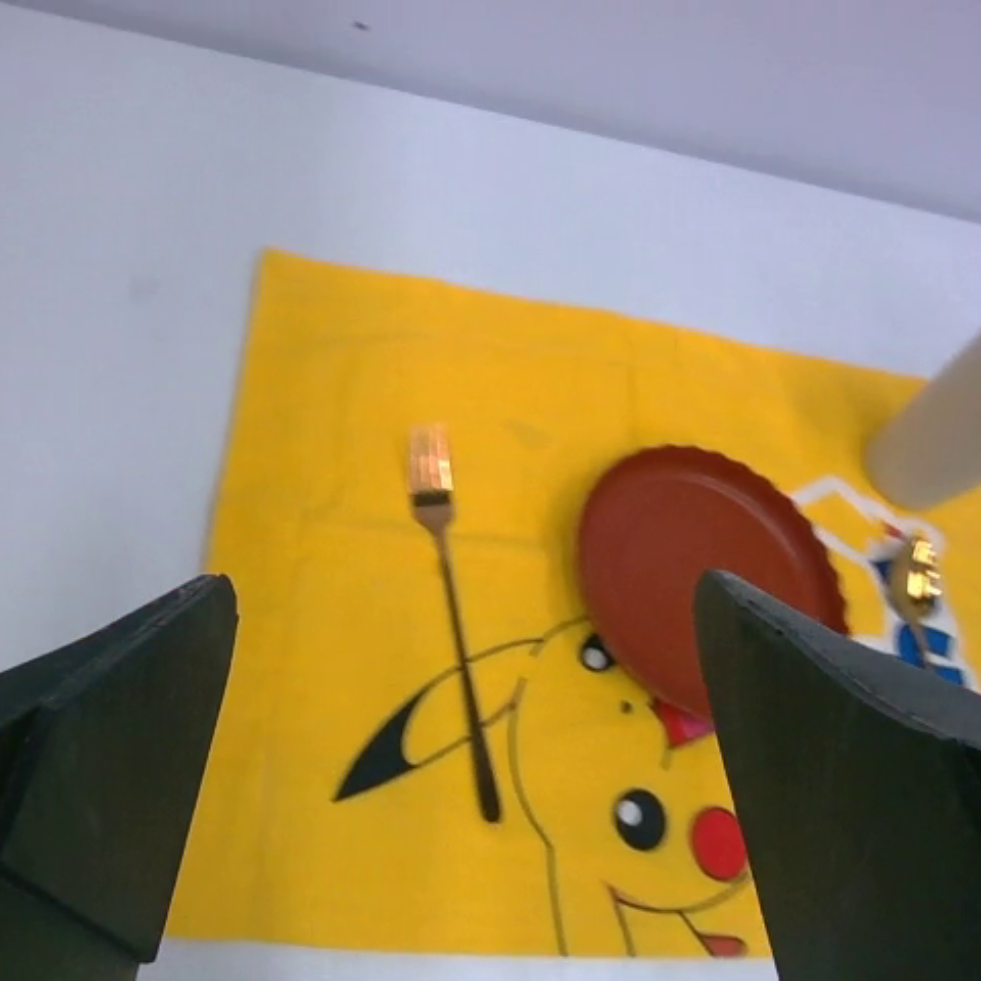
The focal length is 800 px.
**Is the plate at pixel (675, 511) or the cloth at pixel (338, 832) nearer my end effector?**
The cloth

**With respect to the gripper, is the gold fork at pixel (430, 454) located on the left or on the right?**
Left

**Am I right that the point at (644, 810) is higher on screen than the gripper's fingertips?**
No

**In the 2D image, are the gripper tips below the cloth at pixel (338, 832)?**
No

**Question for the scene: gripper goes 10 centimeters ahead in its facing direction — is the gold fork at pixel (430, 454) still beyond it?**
Yes

